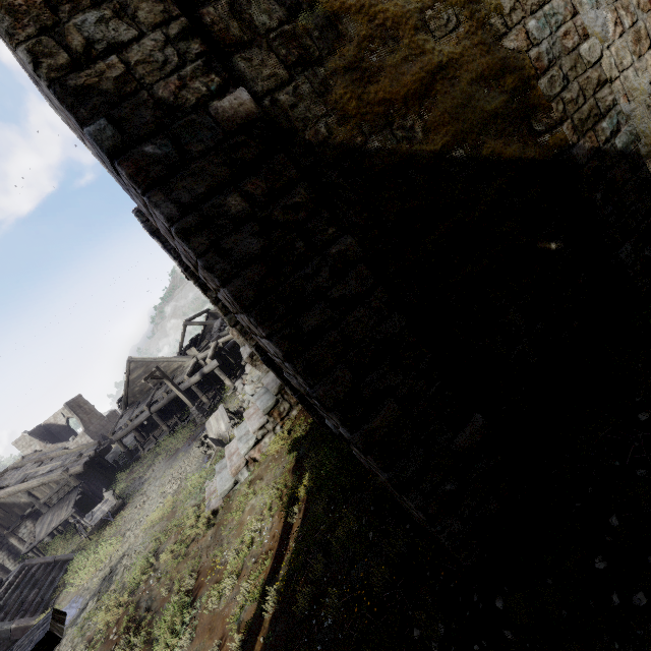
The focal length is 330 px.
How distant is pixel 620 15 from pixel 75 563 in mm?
24384

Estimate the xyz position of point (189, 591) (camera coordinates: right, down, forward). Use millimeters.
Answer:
(-3898, 7636, 9344)

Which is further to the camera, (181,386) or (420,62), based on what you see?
(181,386)

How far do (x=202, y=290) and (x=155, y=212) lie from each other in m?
4.88

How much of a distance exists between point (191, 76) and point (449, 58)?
315 centimetres

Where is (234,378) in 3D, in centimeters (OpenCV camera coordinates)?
(-708, 416, 2533)

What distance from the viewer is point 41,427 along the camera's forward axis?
4203 centimetres

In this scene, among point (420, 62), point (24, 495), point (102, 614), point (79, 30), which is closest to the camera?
point (79, 30)

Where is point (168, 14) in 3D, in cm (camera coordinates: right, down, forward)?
(-135, -267, 279)

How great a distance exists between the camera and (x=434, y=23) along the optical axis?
4000mm

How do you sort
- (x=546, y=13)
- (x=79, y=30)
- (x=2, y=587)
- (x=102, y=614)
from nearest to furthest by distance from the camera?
(x=79, y=30), (x=546, y=13), (x=102, y=614), (x=2, y=587)

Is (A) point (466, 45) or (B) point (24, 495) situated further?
(B) point (24, 495)

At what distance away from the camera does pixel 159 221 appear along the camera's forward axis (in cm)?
321

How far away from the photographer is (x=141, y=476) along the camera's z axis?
68.4 ft

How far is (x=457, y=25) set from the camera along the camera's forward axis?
406cm

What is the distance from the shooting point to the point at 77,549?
16.8 m

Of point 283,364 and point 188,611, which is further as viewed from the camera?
point 188,611

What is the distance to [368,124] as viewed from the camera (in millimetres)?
3738

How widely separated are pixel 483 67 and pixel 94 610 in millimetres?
17069

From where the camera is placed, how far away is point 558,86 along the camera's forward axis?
424 centimetres

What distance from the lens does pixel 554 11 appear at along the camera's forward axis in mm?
4230

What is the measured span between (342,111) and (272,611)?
340 inches

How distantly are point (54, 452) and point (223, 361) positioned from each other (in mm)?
14989
